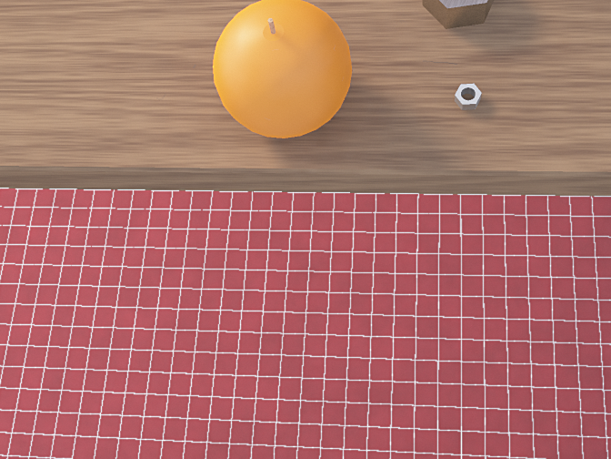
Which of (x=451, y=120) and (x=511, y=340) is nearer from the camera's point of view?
(x=451, y=120)

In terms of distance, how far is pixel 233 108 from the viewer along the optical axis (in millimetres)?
456

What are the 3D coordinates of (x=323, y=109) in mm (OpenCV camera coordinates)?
(9, -62, 451)

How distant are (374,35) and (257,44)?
0.330 ft

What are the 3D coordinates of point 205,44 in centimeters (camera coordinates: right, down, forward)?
(-6.1, -11.2, 52.2)

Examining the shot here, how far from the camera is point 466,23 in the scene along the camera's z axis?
0.504 m

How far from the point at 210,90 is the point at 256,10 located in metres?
0.076

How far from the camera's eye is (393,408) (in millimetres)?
1311

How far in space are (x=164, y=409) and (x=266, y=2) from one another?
1.002m

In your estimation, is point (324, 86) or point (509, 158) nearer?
point (324, 86)

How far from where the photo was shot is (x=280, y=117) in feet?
1.463

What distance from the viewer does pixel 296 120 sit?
44.9 centimetres

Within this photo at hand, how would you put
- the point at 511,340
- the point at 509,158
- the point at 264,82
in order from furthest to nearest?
the point at 511,340 → the point at 509,158 → the point at 264,82

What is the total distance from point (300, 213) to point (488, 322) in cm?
35.4

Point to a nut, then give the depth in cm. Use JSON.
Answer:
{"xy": [467, 90], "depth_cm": 48.7}

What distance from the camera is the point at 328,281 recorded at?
1.396m

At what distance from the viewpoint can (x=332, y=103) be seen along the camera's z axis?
1.486 ft

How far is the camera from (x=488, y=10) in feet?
1.657
